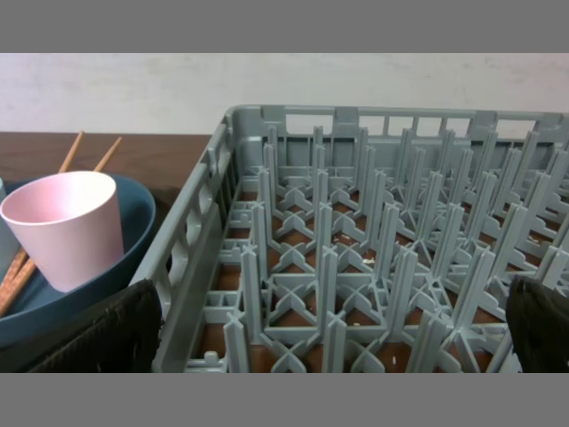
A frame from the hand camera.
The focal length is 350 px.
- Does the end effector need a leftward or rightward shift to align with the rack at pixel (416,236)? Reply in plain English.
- Relative to the gripper, the rack at pixel (416,236) is on the right.
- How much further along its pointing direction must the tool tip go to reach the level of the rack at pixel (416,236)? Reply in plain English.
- The rack at pixel (416,236) lies ahead of the gripper tips, along the gripper axis, by 23.1 centimetres.
